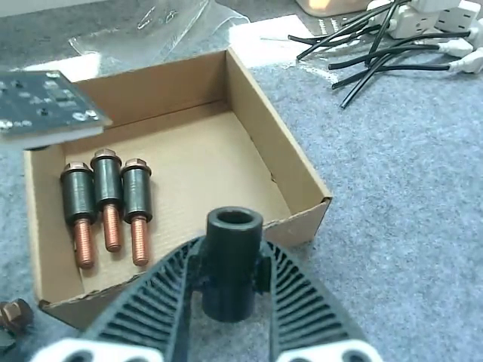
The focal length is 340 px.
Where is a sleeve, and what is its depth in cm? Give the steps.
Position in the image: (232, 259)
Opposite edges: (221, 320), (236, 207)
Size in pixels = √((236 − 221)² + (320 − 207)²) = 114 px
Physical size ≈ 4.0 cm
Depth = focal length × physical size / size in pixels = 340 × 4.0 / 114 = 11.9 cm
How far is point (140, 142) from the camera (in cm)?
27.0
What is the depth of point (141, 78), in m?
0.254
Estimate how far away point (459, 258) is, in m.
0.227
